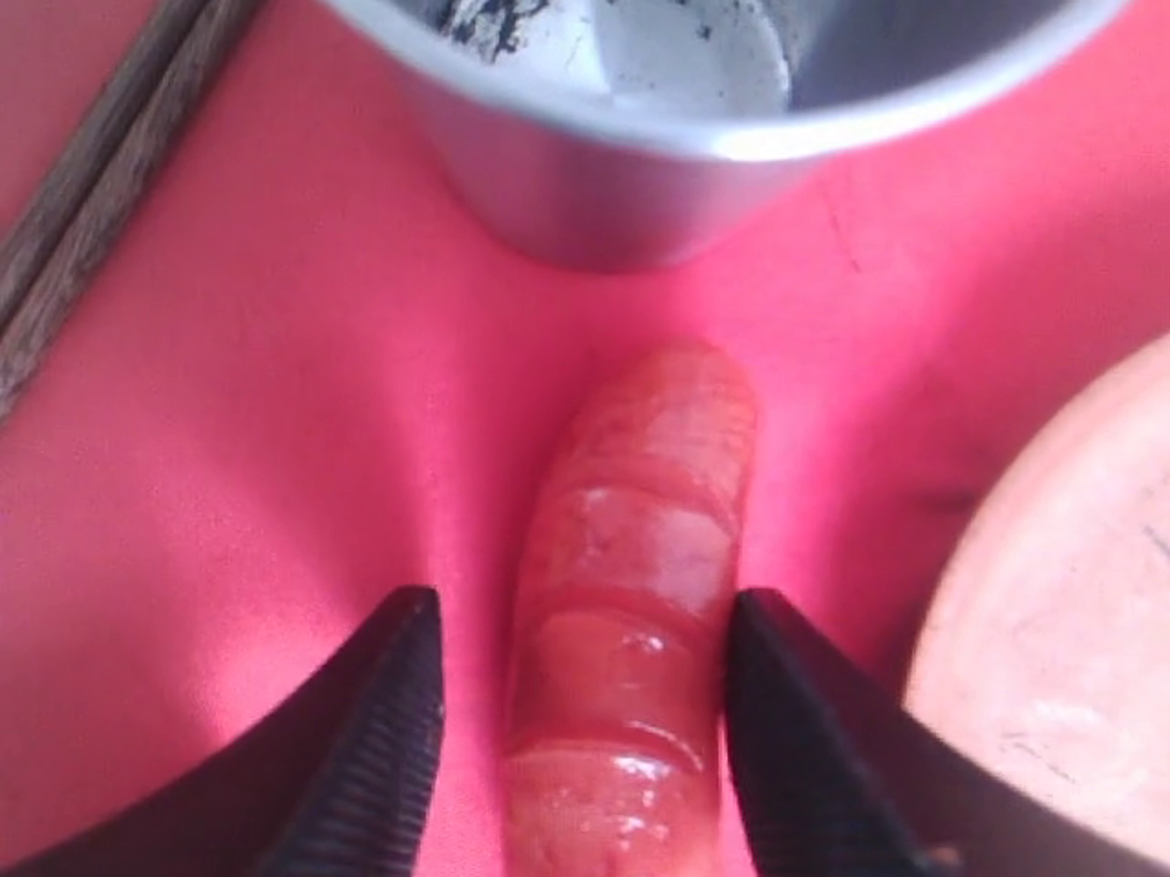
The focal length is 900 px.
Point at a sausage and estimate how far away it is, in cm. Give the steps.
Pixel: (631, 549)
Edges: (517, 602), (726, 620)
Size in pixels = sqrt((726 - 517)^2 + (620 - 602)^2) = 210 px
Physical size ≈ 2.7 cm
Distance = focal length * physical size / size in pixels = 900 * 2.7 / 210 = 11.6 cm
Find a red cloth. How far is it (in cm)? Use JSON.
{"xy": [295, 412], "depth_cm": 13.3}
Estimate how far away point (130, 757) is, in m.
0.128
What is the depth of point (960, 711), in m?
0.123
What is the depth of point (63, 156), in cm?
13.2
